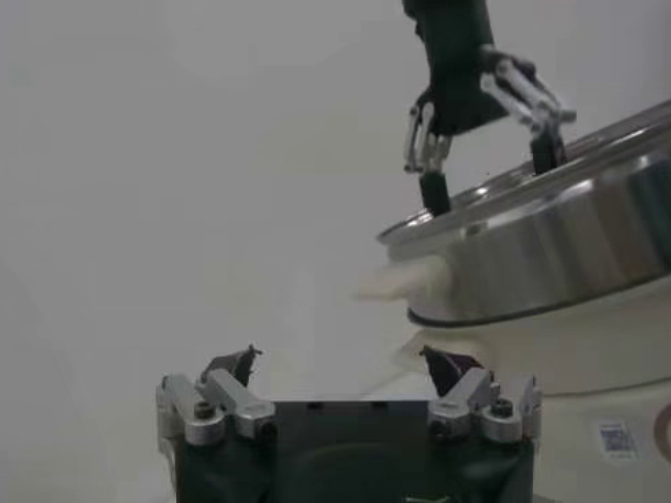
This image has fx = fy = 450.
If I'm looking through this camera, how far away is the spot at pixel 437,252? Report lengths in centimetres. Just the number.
28.6
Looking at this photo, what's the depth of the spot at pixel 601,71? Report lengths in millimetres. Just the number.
750
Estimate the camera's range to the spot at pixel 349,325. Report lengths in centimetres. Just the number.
65.4
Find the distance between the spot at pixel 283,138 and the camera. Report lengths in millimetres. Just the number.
626
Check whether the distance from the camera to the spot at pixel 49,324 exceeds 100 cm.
No
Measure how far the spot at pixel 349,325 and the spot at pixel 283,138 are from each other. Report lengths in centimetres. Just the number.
28.2
